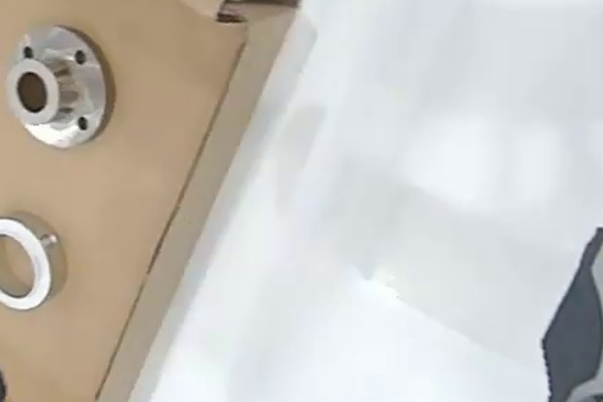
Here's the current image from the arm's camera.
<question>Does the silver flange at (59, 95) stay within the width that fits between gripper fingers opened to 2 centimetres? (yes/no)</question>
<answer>No</answer>
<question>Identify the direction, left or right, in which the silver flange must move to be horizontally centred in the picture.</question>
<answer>Right</answer>
